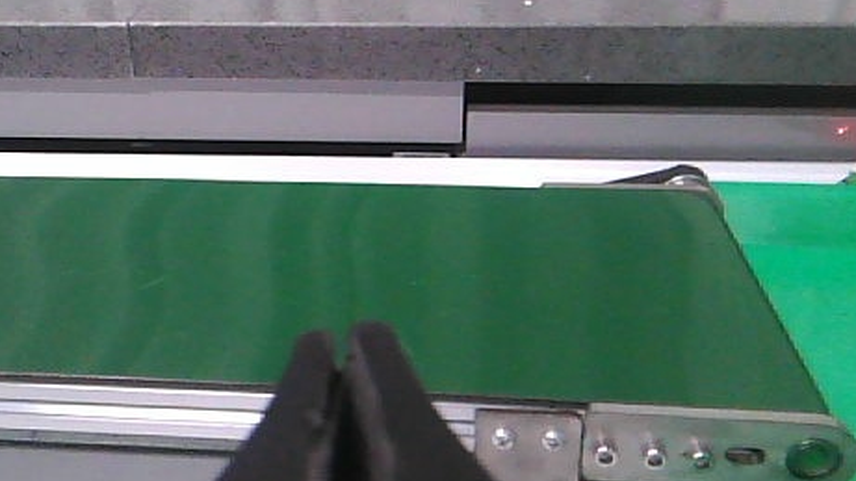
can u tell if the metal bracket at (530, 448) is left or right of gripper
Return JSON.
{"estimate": "right"}
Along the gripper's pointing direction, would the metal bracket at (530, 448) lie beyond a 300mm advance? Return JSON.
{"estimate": false}
